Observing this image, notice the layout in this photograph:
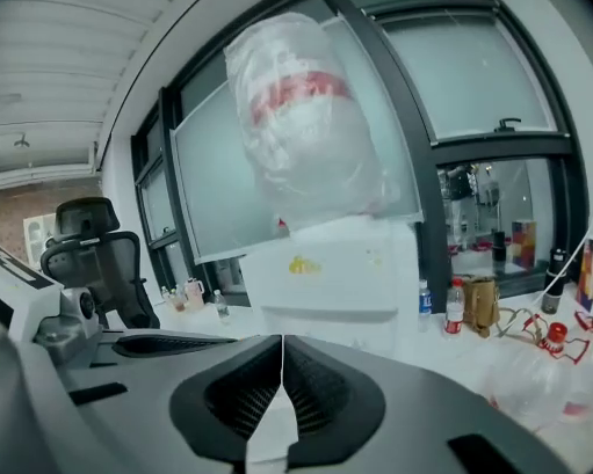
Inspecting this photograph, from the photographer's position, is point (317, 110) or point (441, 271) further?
point (441, 271)

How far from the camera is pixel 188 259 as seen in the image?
53.06 inches

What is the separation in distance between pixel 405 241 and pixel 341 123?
0.688 feet

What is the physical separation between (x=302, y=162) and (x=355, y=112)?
0.139m

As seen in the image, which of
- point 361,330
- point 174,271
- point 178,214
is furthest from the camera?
point 174,271

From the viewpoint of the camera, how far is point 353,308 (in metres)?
0.233

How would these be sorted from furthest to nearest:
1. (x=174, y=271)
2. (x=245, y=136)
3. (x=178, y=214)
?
(x=174, y=271)
(x=178, y=214)
(x=245, y=136)

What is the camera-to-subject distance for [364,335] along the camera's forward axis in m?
0.238

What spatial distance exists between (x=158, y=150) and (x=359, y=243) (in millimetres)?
1980

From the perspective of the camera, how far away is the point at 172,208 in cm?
131.5

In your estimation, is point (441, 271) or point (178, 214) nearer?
point (441, 271)

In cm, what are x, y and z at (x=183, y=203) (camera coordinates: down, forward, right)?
(-30.9, 135.4, -96.8)

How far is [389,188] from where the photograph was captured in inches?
11.58

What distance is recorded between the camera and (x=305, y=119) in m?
0.258

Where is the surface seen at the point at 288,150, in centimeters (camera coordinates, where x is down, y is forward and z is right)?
(-14.3, 27.5, -1.2)

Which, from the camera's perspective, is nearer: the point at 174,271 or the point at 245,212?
the point at 245,212

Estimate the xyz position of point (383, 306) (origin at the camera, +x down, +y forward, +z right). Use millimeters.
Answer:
(93, 214, 120)

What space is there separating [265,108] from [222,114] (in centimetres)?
110.0

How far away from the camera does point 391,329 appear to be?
0.714 feet

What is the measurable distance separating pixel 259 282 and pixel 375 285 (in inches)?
7.71

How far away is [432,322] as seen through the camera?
574mm

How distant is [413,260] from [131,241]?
1131 millimetres

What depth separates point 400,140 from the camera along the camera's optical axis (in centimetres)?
66.3
